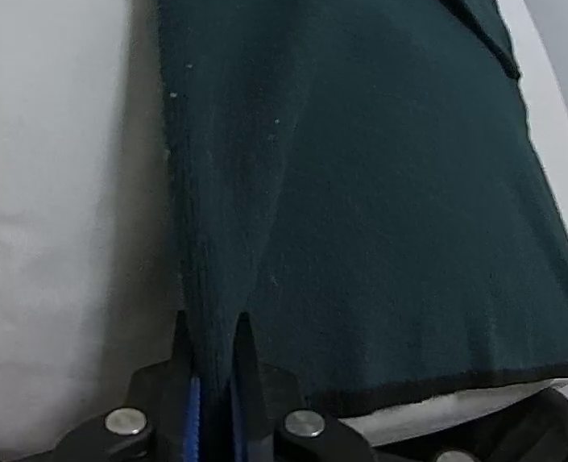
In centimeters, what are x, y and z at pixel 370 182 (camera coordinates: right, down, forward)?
(3.6, -1.9, 20.0)

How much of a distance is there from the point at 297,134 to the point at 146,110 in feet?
0.197

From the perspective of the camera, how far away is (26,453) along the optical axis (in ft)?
0.314

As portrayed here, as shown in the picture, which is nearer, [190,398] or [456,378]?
[190,398]

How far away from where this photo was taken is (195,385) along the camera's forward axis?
0.093 meters

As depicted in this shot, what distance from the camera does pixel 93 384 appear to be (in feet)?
0.362

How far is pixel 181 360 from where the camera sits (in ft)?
0.323

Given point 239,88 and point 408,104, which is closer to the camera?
point 239,88

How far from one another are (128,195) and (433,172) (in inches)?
6.26

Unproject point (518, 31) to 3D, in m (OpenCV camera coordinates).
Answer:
(0.369, -0.290, 0.648)

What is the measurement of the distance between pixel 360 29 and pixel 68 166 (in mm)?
166

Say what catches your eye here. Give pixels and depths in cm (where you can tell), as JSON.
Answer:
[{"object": "dark green garment", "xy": [337, 122], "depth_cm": 19.6}, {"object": "black hem band", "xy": [450, 386]}]

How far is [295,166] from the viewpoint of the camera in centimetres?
17.2

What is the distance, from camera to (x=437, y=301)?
208 millimetres

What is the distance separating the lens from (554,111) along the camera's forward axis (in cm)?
65.9

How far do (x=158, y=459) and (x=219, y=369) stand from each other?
3.2 cm

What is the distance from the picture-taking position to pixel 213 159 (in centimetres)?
14.3

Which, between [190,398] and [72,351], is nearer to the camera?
[190,398]
